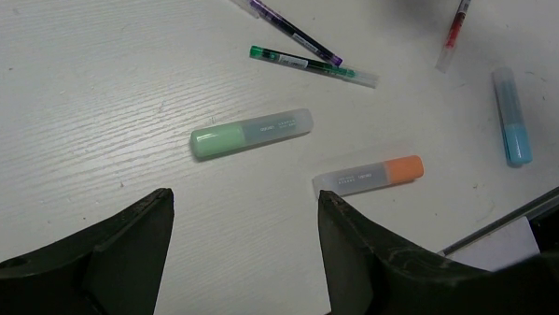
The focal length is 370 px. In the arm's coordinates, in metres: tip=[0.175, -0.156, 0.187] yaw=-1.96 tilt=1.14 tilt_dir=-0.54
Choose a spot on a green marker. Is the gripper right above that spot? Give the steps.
Green marker: at (251, 133)
Spot straight below the gripper: (189, 221)
Offset right in the image ≈ 0.050 m
Offset up in the image ≈ 0.078 m
Image right, in the arm's axes = (cos(yaw), sin(yaw)) = (cos(-1.96), sin(-1.96)) = (-0.379, -0.925)
Image up, in the arm's axes = (-sin(yaw), cos(yaw)) = (0.925, -0.379)
Move = offset right × image right + offset up × image up = 0.050 × (-0.379, -0.925) + 0.078 × (0.925, -0.379) = (0.053, -0.076) m
New position = tip + move = (0.175, -0.156) + (0.053, -0.076) = (0.228, -0.232) m
Length of the move = √(0.053² + (-0.076)²) = 0.093 m
Lined up (within 0.02 m)? 0.093 ≥ 0.02, so no
